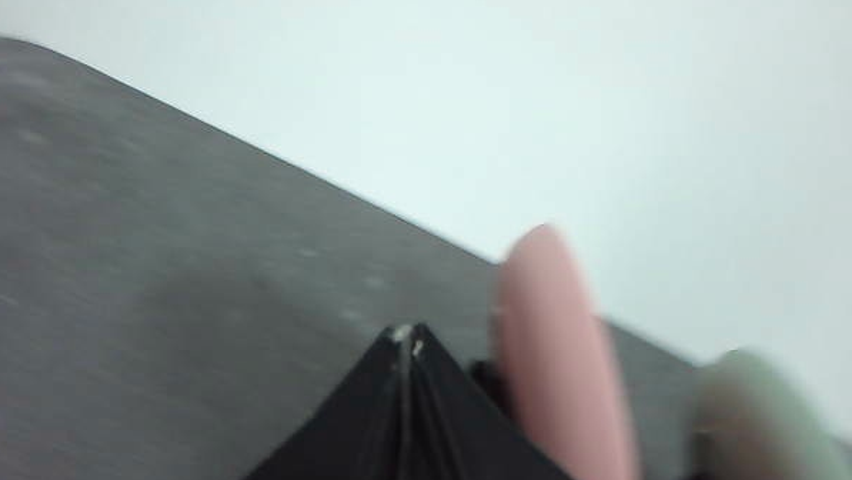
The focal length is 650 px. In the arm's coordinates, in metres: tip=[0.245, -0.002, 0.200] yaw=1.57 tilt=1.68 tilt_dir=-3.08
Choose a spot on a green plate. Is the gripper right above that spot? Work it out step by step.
Green plate: at (774, 449)
Going straight down, the gripper lands: below the image
Gap right in the image: about 0.214 m
Gap up in the image: about 0.157 m
Image right, in the arm's axes = (cos(yaw), sin(yaw)) = (cos(1.57), sin(1.57)) = (0.001, 1.000)
Image up, in the arm's axes = (-sin(yaw), cos(yaw)) = (-1.000, 0.001)
Move = gap right * image right + gap up * image up = 0.214 * (0.001, 1.000) + 0.157 * (-1.000, 0.001) = (-0.157, 0.214) m
Goal = tip + move = (0.245, -0.002) + (-0.157, 0.214) = (0.088, 0.212) m
Distance to move = sqrt((-0.157)^2 + 0.214^2) = 0.265 m
Lined up (within 0.02 m)? 0.265 >= 0.02, so no
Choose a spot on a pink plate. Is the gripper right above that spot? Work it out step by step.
Pink plate: at (560, 369)
Going straight down, the gripper lands: below the image
Gap right in the image: about 0.081 m
Gap up in the image: about 0.109 m
Image right, in the arm's axes = (cos(yaw), sin(yaw)) = (cos(1.57), sin(1.57)) = (0.001, 1.000)
Image up, in the arm's axes = (-sin(yaw), cos(yaw)) = (-1.000, 0.001)
Move = gap right * image right + gap up * image up = 0.081 * (0.001, 1.000) + 0.109 * (-1.000, 0.001) = (-0.109, 0.081) m
Goal = tip + move = (0.245, -0.002) + (-0.109, 0.081) = (0.136, 0.079) m
Distance to move = sqrt((-0.109)^2 + 0.081^2) = 0.136 m
Lined up (within 0.02 m)? 0.136 >= 0.02, so no
